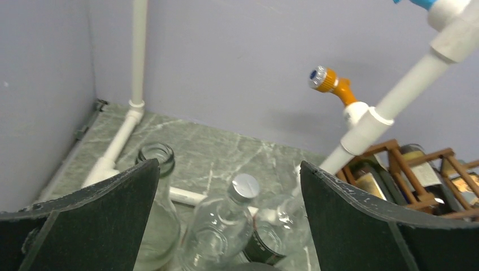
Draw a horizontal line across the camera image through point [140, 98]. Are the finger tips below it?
Yes.

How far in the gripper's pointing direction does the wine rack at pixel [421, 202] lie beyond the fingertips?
78 mm.

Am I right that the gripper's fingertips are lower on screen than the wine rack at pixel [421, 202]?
No.

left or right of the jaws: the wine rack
Right.

